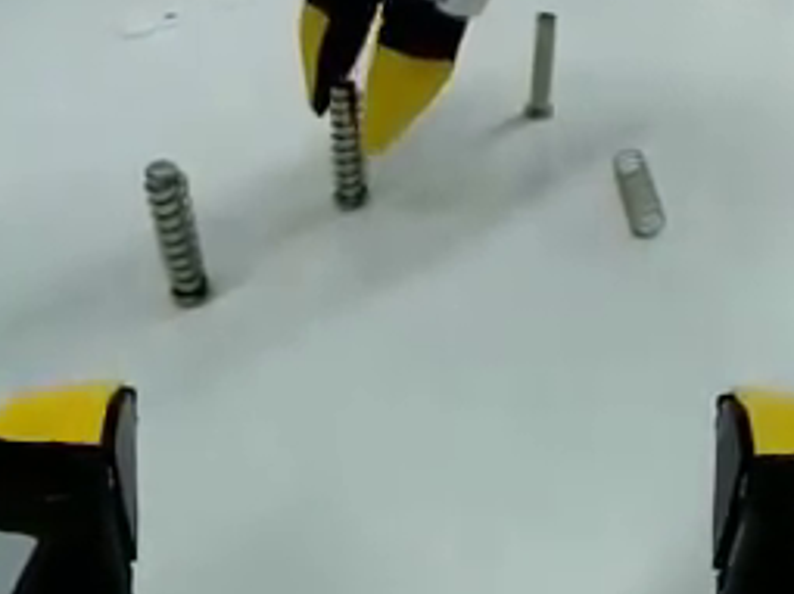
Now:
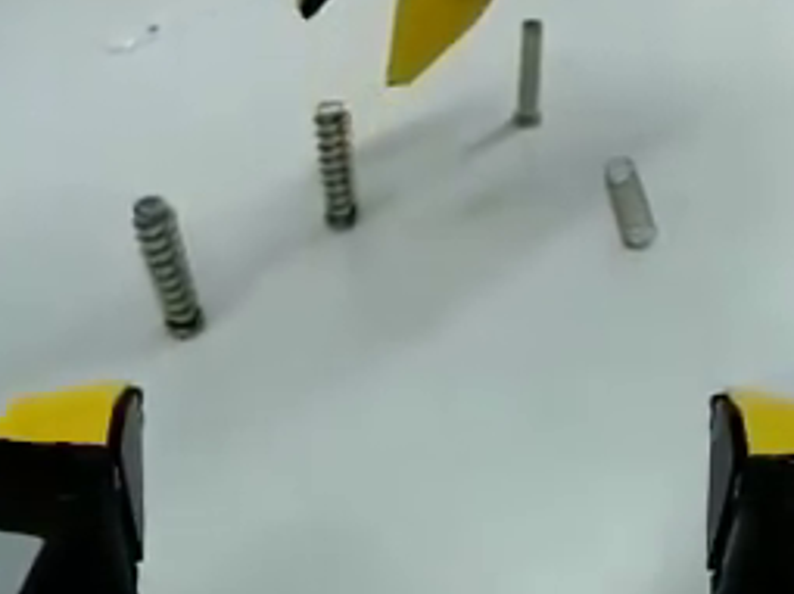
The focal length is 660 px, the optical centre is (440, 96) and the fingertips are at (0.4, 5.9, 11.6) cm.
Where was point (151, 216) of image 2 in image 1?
[162, 179]
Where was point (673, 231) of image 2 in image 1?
[682, 222]
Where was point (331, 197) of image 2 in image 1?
[341, 176]
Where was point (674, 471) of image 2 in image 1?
[675, 467]
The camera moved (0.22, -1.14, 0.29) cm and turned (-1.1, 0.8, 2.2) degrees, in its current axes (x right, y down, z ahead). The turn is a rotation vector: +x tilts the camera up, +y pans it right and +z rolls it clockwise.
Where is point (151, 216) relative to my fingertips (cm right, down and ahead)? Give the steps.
Match in image 1: (162, 179)
Lens distortion: large, but it mostly cancels out here
Corrected for the turn = (162, 179) rotated by (1.1, -0.8, -2.2) degrees = (155, 177)
Parallax in y = 177 - 216 = -39 px
Pixels from centre = 177 - 96 = 81 px
Depth = (focal length × move down - pixels from centre × move ahead) / parallax = (660 × (-1.14) - 81 × 0.29) / (-39) = (-752.4 - 23.49) / (-39) = -775.89 / (-39) = 19.9 cm
Right of the camera ≈ -9.5 cm
Down from the camera ≈ 3.9 cm
From the fingertips = (right, down, depth) - fingertips = (-9.5, 3.9, 19.9) - (0.4, 5.9, 11.6) = (-9.9, -2.0, 8.3) cm
Would the fingertips close on that exact spot? no
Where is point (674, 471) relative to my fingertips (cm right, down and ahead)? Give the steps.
Match in image 1: (675, 467)
Lens distortion: too large to triangulate
Estimated depth ≈ 17.0 cm
Right of the camera ≈ 7.2 cm
Down from the camera ≈ 11.6 cm
From the fingertips = (right, down, depth) - fingertips = (7.2, 11.6, 17.0) - (0.4, 5.9, 11.6) = (6.8, 5.7, 5.4) cm
Would the fingertips close on that exact spot? no
